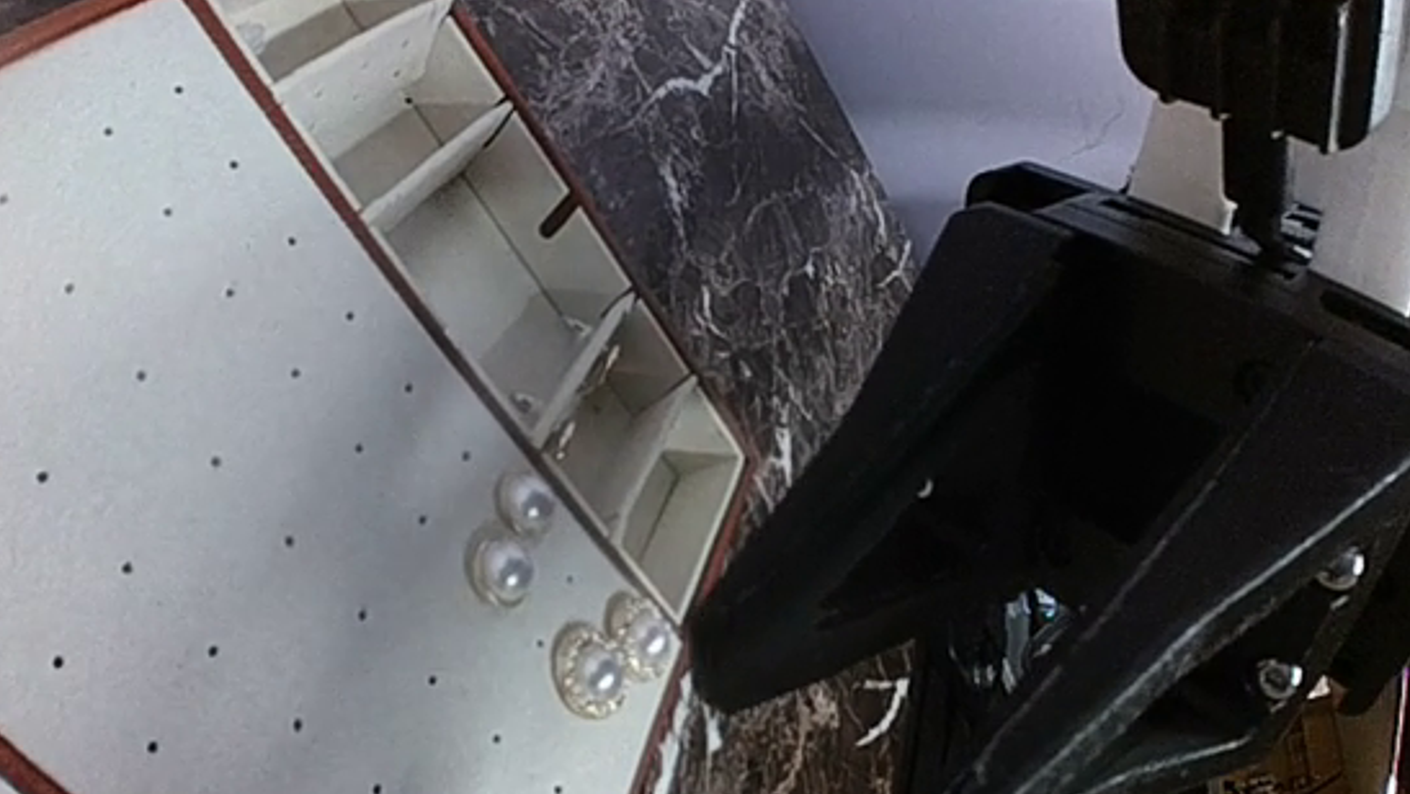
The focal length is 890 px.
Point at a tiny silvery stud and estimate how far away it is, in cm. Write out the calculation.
Position in the image: (637, 625)
Opposite edges: (620, 593), (664, 675)
Size in pixels = √((664 − 620)² + (675 − 593)²) = 93 px
Real size ≈ 1.7 cm
Depth = focal length × real size / size in pixels = 890 × 1.7 / 93 = 16.3 cm
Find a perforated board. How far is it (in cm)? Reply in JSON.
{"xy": [225, 470], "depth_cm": 9.8}
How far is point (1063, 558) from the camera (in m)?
0.145
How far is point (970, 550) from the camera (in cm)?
13.0
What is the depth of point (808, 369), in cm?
31.7
